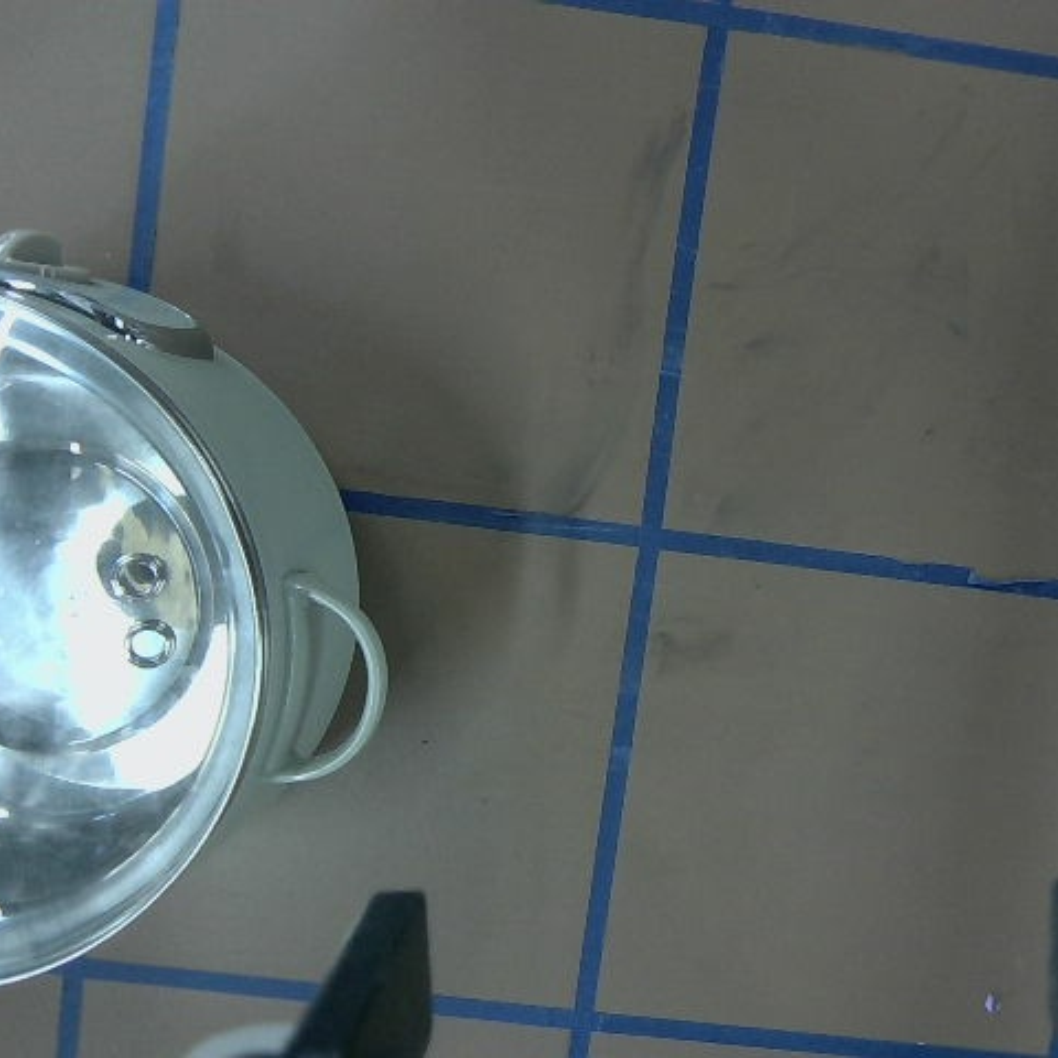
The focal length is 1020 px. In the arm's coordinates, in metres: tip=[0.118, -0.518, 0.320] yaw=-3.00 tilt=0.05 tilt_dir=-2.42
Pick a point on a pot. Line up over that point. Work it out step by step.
Pot: pixel (153, 618)
Where the gripper would land: (654, 610)
Gap right in the picture ≈ -0.192 m
Gap up in the picture ≈ 0.013 m
Picture right, in the arm's axes = (cos(yaw), sin(yaw)) = (cos(-3.00), sin(-3.00)) = (-0.990, -0.141)
Picture up, in the arm's axes = (-sin(yaw), cos(yaw)) = (0.141, -0.990)
Move = gap right × picture right + gap up × picture up = -0.192 × (-0.990, -0.141) + 0.013 × (0.141, -0.990) = (0.192, 0.014) m
Goal = tip + move = (0.118, -0.518) + (0.192, 0.014) = (0.310, -0.504) m
Length of the move = √(0.192² + 0.014²) = 0.193 m
Already lined up (within 0.02 m)? 0.193 ≥ 0.02, so no
